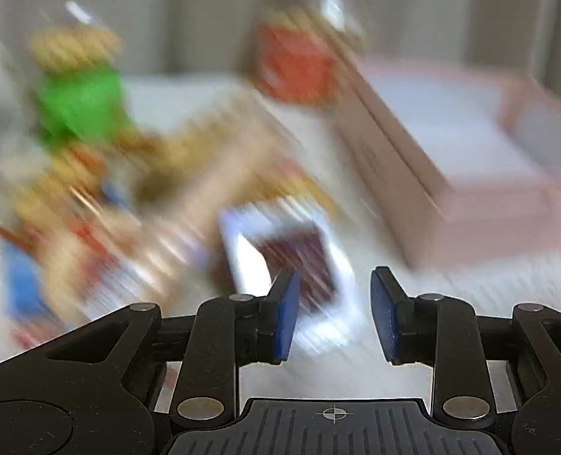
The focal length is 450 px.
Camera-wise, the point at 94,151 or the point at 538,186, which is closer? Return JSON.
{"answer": "point at 538,186"}

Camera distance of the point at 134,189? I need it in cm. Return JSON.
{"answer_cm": 28.9}

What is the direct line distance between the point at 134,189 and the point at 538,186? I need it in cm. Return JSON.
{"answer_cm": 26.1}

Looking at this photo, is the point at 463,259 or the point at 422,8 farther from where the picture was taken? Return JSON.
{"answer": "point at 422,8"}

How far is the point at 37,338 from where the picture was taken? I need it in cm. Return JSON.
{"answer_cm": 19.7}

